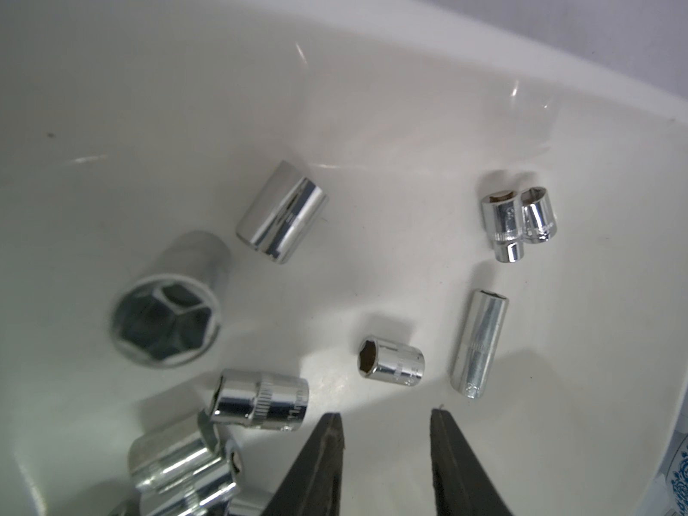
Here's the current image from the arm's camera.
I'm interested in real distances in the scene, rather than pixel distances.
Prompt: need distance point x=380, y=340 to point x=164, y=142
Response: 0.095m

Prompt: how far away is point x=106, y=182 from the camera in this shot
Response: 0.081m

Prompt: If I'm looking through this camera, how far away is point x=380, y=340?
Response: 0.119m

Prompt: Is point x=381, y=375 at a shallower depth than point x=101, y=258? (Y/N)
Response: N

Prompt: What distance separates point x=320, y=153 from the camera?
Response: 0.094m

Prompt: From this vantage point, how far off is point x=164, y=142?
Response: 0.083m

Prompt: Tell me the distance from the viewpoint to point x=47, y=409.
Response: 0.089m

